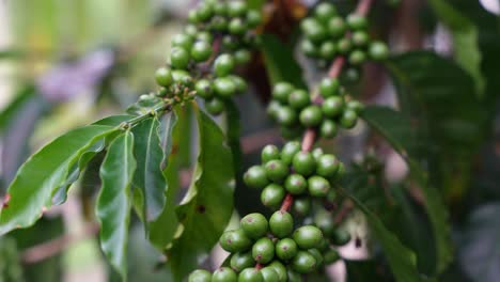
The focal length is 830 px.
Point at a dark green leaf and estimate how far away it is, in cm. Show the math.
Location: (149, 170)
Edges: (146, 229), (147, 119)
Apparent size = √((147 − 146)² + (229 − 119)²) = 110 px
True size ≈ 5.0 cm
Distance from the camera = focal length × true size ÷ apparent size = 830 × 5.0 ÷ 110 = 37.7 cm
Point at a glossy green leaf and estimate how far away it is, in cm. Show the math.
Location: (204, 200)
Edges: (181, 279), (219, 129)
Apparent size = √((219 − 181)² + (279 − 129)²) = 155 px
True size ≈ 8.0 cm
Distance from the camera = focal length × true size ÷ apparent size = 830 × 8.0 ÷ 155 = 42.8 cm
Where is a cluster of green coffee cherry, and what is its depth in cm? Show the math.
Location: (311, 112)
Edges: (267, 108), (360, 110)
Apparent size = √((360 − 267)² + (110 − 108)²) = 93 px
True size ≈ 5.3 cm
Distance from the camera = focal length × true size ÷ apparent size = 830 × 5.3 ÷ 93 = 47.3 cm
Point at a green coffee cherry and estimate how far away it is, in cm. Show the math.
Location: (308, 237)
Edges: (293, 237), (322, 236)
Apparent size = √((322 − 293)² + (237 − 236)²) = 29 px
True size ≈ 1.3 cm
Distance from the camera = focal length × true size ÷ apparent size = 830 × 1.3 ÷ 29 = 37.2 cm
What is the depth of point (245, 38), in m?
0.510
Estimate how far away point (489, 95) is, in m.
0.597
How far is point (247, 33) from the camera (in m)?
0.512
